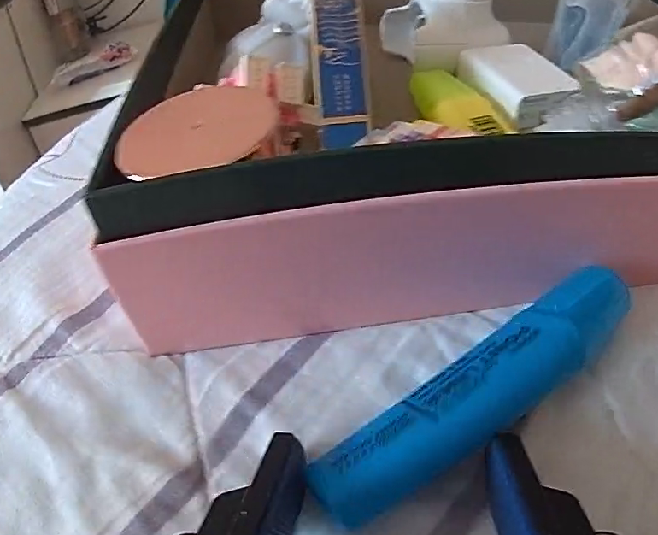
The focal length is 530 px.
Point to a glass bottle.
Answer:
[651, 79]

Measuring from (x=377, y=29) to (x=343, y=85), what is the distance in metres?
0.136

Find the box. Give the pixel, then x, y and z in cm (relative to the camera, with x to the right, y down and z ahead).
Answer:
(472, 255), at (3.7, -0.3, 13.3)

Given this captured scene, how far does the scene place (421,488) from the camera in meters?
0.113

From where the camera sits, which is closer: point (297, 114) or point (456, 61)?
point (297, 114)

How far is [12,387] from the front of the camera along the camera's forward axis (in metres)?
0.140

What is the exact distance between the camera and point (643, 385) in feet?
0.410

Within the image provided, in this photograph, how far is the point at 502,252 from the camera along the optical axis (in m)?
0.134

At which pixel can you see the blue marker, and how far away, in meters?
(472, 404), 0.109 meters

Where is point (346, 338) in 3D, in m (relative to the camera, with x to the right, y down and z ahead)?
(0.005, 0.020, 0.147)

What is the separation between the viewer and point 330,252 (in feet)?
0.419

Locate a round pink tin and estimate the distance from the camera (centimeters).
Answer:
(196, 135), 12.8 centimeters

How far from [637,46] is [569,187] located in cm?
11.4

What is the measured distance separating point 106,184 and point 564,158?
0.110 m

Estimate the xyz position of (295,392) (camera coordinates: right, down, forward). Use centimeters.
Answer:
(-0.9, 3.3, 13.5)

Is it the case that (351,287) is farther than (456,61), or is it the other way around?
(456,61)

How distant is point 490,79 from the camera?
20.5cm

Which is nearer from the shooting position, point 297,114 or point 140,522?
point 140,522

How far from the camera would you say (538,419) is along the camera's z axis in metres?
0.122

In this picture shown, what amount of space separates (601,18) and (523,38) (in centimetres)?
8.5

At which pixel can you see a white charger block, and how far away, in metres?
(519, 79), 0.199 metres

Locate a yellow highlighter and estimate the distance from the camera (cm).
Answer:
[456,101], 19.8 cm

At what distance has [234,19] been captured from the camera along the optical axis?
29.1cm
